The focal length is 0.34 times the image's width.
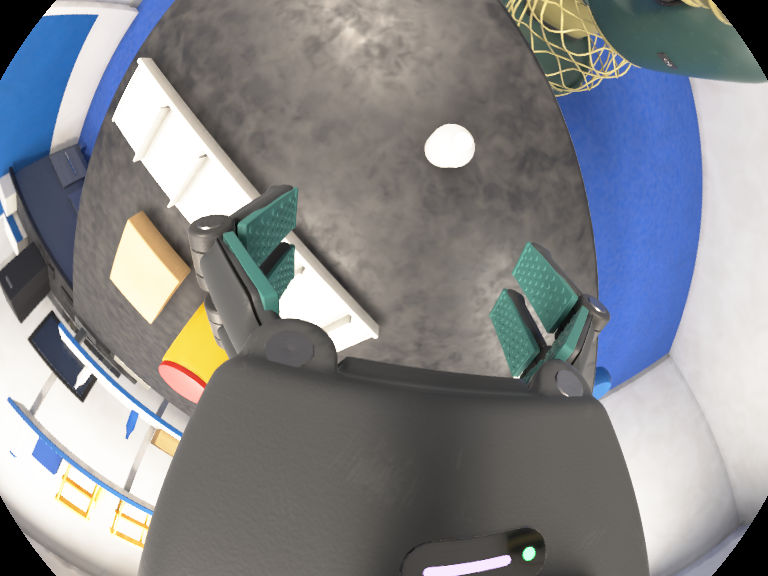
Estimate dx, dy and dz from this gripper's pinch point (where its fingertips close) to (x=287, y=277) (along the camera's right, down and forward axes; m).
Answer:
(-0.060, 0.010, -0.002)

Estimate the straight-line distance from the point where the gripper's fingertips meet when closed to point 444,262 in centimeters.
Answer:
40.6

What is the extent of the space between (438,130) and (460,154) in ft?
0.158

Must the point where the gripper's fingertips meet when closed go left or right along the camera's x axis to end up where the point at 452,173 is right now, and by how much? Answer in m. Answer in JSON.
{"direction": "right", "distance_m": 0.106}

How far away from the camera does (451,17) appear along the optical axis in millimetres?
247

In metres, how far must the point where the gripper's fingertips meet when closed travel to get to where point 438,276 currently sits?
0.422

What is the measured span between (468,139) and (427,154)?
0.129m

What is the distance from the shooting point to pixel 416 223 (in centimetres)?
47.2

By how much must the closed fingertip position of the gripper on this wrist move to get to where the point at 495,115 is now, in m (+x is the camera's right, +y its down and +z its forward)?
(0.173, -0.271, 0.216)

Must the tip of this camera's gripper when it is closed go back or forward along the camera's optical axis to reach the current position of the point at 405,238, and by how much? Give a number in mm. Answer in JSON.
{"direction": "forward", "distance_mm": 363}

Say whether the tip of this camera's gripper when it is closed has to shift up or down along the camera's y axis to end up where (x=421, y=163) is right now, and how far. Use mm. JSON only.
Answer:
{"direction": "up", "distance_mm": 194}

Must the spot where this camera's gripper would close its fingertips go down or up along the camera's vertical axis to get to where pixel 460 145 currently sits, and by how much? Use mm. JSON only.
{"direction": "up", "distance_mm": 140}

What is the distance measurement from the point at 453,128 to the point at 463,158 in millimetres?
41

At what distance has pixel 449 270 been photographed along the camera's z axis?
527 millimetres

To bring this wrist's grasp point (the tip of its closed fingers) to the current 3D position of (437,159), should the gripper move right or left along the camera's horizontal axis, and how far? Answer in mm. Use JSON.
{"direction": "right", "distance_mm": 58}

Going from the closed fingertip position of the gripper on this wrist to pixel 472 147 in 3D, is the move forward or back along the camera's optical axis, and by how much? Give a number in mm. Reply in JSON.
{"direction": "forward", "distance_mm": 161}

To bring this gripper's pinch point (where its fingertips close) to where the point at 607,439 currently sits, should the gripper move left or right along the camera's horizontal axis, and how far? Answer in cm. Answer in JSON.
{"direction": "right", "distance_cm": 3.1}

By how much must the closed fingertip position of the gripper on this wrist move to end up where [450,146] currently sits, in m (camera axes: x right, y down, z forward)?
(0.066, -0.149, 0.141)

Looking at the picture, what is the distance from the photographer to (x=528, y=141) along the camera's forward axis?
1.186 feet

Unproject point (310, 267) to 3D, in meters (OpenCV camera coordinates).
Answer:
(-0.141, -0.039, 0.492)
